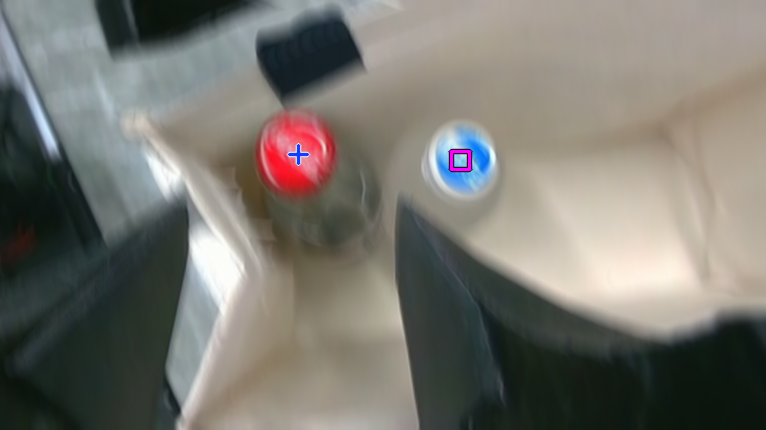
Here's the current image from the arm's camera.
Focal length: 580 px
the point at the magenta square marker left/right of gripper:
Right
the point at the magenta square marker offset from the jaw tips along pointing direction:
7.7 centimetres
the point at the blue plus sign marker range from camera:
18.6 centimetres
